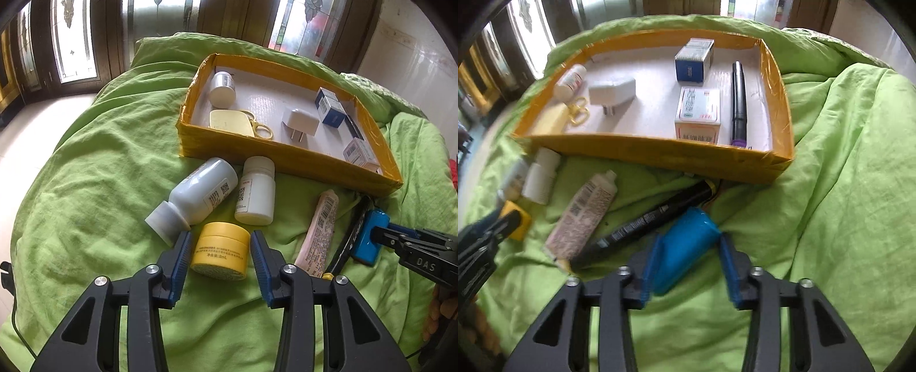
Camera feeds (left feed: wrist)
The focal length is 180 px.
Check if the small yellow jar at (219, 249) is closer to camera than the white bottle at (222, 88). Yep.
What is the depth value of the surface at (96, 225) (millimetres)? 109
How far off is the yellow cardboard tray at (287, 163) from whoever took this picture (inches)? 6.6
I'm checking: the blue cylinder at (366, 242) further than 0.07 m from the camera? Yep.
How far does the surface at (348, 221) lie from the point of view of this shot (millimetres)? 174
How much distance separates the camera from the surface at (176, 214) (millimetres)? 119
